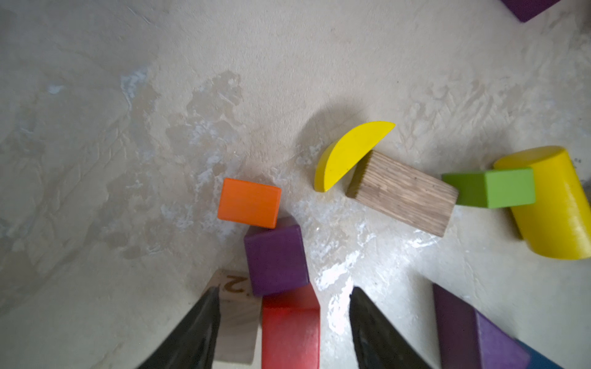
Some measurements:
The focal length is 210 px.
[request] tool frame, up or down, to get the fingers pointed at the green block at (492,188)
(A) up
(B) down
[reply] (A)
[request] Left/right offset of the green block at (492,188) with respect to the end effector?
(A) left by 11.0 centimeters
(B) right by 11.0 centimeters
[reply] (B)
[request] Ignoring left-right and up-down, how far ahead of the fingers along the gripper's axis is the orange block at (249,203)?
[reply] 2.1 centimeters.
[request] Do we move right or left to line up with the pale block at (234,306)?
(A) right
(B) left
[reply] (B)
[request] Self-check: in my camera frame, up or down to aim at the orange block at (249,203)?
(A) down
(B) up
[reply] (B)
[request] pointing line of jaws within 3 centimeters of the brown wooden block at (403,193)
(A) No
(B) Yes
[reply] (A)
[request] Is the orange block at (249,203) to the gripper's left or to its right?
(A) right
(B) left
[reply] (B)
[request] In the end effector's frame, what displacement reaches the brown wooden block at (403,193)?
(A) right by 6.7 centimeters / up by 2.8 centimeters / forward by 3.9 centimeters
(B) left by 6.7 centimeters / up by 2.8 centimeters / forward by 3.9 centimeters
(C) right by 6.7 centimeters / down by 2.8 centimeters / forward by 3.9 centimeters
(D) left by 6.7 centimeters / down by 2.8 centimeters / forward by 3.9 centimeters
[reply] (A)
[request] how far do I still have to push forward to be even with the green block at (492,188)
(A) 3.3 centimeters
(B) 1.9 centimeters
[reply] (A)
